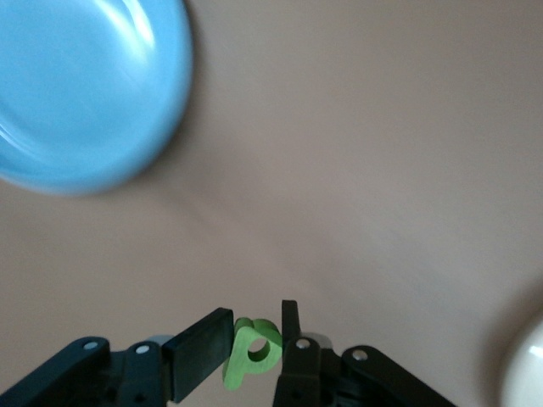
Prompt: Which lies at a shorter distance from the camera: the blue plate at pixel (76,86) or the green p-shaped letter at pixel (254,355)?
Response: green p-shaped letter

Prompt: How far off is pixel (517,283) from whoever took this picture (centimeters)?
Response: 27.8

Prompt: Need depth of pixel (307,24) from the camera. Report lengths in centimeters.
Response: 23.9

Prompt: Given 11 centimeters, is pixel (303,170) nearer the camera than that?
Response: Nope

